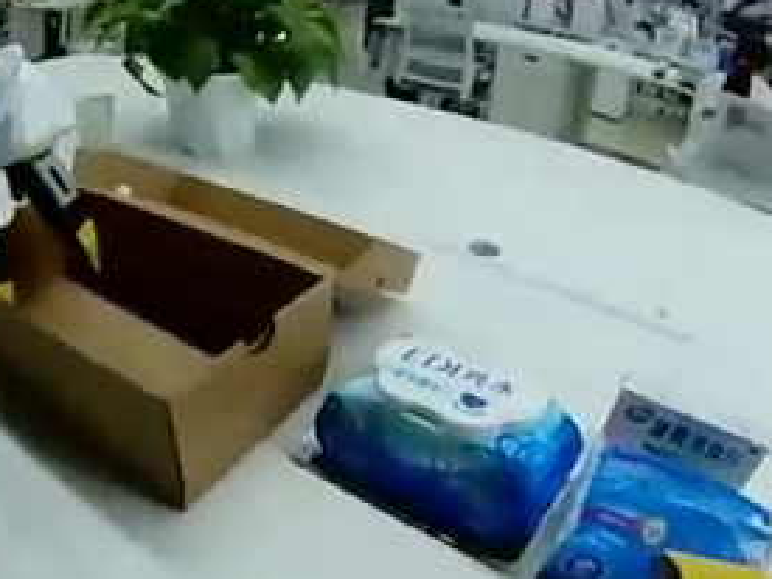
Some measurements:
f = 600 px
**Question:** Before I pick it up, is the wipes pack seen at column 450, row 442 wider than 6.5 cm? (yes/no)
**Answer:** Yes.

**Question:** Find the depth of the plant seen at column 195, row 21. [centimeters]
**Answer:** 74.2

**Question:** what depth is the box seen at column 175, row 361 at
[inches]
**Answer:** 17.4

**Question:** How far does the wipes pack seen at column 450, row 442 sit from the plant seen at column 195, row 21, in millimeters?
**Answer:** 661

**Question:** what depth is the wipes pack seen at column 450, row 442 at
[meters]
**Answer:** 0.308

